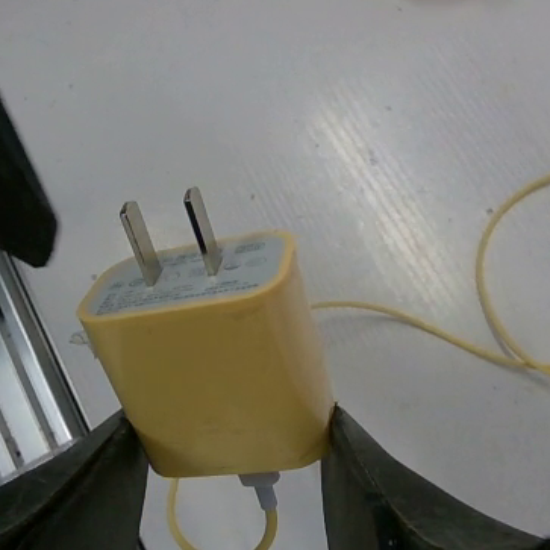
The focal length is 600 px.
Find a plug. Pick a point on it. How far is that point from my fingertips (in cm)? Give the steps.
Where the fingertips would meet: at (232, 417), depth ≈ 14.9 cm
Plug: at (200, 328), depth ≈ 10.5 cm
Forward = object depth - fingertip depth = 10.5 - 14.9 = -4.4 cm
Right of the fingertips ≈ -0.4 cm
Down from the fingertips ≈ -2.1 cm
Total distance = √(forward² + right² + down²) = √((-4.4)² + (-0.4)² + (-2.1)²) = 4.9 cm
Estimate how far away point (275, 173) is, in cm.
37.6
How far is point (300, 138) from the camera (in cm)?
37.4
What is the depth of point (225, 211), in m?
0.381
